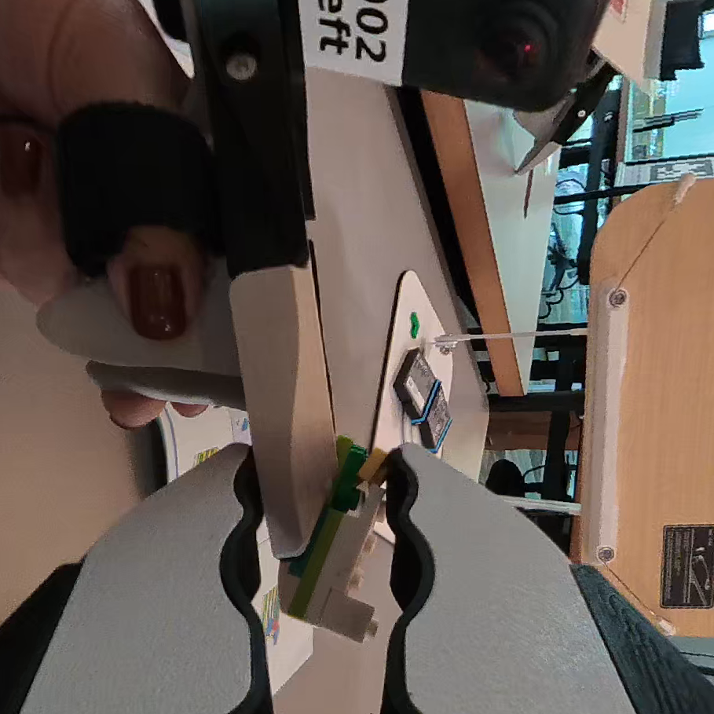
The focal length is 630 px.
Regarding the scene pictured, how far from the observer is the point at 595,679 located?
0.070m

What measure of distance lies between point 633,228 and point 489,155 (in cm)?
19.1

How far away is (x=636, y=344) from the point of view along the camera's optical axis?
1.602 ft

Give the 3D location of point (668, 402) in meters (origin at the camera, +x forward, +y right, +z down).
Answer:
(0.487, 0.231, 0.041)

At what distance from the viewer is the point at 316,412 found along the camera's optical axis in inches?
4.87

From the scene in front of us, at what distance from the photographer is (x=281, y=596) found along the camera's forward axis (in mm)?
120

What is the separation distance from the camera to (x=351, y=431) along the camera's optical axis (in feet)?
1.495

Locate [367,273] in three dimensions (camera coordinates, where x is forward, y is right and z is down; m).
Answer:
(0.487, 0.006, -0.053)

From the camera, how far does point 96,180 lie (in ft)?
0.404

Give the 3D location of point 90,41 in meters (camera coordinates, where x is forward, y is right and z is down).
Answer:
(0.140, -0.053, -0.060)

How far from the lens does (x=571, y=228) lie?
508.3cm

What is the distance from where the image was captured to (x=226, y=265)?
0.440 ft

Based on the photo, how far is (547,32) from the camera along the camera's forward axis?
0.187 meters
